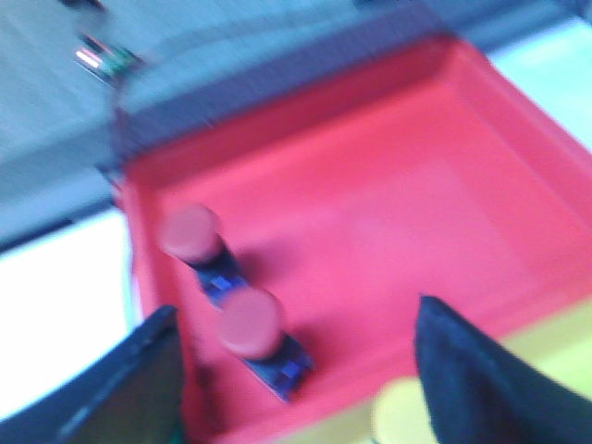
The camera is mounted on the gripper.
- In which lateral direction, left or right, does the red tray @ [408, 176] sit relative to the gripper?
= right
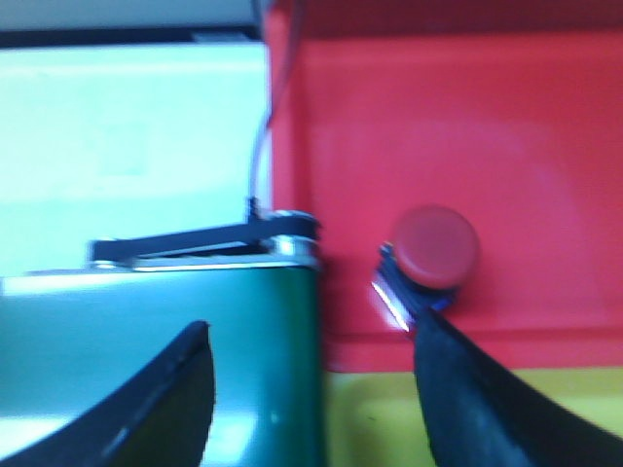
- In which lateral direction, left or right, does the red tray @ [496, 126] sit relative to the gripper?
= right
